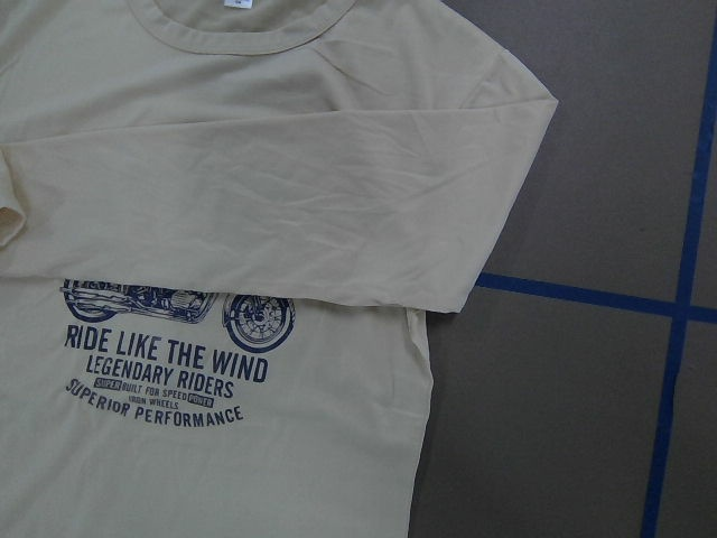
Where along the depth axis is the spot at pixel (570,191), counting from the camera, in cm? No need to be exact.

approx. 37 cm

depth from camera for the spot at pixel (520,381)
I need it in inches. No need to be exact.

approx. 14 in

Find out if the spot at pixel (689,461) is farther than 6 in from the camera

yes

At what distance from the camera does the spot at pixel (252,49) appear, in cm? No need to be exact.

approx. 39 cm

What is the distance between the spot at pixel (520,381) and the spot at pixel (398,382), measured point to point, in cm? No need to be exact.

approx. 9 cm

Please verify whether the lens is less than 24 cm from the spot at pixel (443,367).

no

